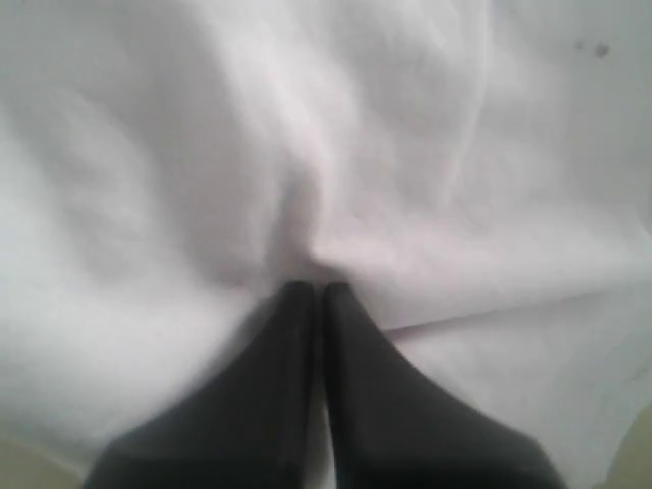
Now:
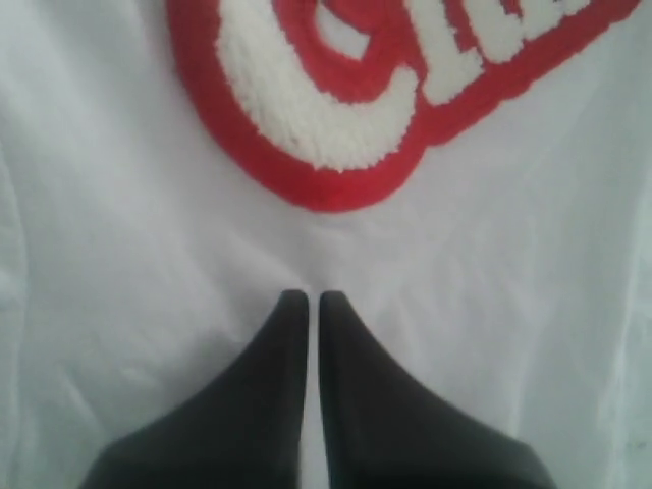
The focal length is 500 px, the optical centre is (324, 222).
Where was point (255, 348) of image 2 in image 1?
on the gripper
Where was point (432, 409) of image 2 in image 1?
on the gripper
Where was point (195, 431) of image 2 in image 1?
on the gripper
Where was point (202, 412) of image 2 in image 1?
on the gripper
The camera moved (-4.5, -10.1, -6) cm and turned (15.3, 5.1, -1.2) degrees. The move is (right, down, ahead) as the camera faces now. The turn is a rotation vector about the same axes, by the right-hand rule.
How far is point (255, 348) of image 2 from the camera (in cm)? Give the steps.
Same point in image 1: it moves with the camera, so can't triangulate
Estimated depth: about 9.6 cm
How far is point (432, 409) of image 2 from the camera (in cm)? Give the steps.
Same point in image 1: it moves with the camera, so can't triangulate
Estimated depth: about 7.5 cm
